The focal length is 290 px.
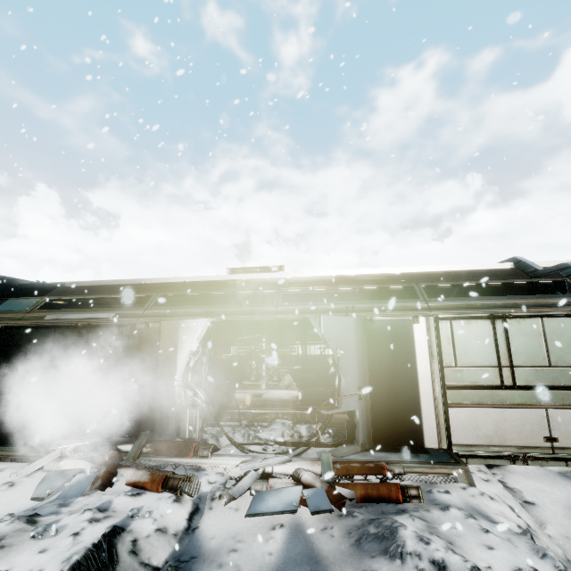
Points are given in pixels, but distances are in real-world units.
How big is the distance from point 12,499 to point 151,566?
126 inches

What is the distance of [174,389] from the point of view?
20.5 feet

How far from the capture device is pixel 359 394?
5945mm

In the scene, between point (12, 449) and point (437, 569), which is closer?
point (437, 569)

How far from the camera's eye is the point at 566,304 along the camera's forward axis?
627 centimetres

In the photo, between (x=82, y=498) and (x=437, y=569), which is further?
(x=82, y=498)

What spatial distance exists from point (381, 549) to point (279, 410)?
7.76 m

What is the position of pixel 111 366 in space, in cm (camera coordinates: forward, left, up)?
(689, 419, -195)

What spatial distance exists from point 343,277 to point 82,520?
799 centimetres

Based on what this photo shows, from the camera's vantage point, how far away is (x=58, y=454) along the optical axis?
18.8ft

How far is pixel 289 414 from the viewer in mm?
10297

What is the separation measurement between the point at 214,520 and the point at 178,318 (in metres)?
4.32

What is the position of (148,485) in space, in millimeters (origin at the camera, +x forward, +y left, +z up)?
(4758, 2282, -3338)

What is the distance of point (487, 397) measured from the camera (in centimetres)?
575

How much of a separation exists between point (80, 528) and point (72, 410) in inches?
164

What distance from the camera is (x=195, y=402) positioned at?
21.6ft

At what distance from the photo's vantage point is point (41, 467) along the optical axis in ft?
18.5

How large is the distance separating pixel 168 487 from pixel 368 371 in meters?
4.31

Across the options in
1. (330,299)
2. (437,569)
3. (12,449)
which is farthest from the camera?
(330,299)

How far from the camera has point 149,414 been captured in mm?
6777

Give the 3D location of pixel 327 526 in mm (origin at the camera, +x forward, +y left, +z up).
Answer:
(3955, -587, -3343)

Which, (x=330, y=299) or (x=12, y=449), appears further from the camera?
(x=330, y=299)

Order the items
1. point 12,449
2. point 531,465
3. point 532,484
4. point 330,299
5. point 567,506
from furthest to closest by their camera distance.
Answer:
point 330,299 → point 12,449 → point 531,465 → point 532,484 → point 567,506
